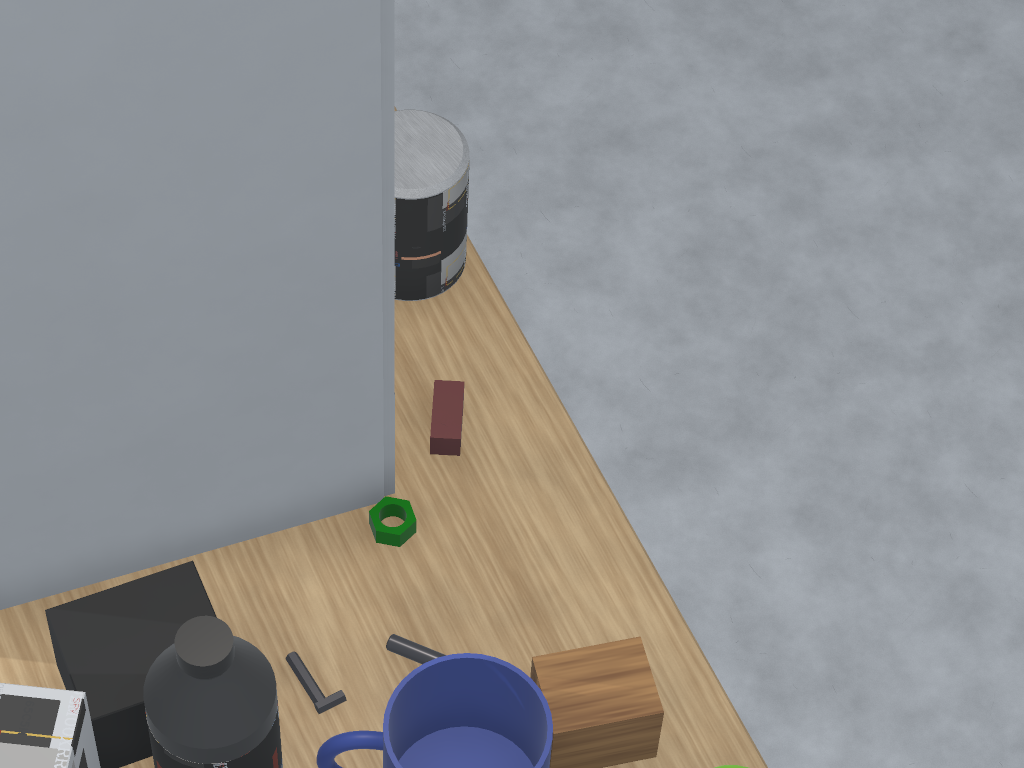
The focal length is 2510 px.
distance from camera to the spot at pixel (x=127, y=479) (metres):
1.42
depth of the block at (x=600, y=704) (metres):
1.40
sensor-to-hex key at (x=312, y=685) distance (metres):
1.45
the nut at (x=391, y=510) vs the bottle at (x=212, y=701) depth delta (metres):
0.23
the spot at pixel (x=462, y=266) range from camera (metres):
1.64
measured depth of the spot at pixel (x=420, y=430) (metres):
1.57
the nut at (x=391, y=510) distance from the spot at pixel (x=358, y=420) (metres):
0.09
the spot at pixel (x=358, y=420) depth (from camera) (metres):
1.46
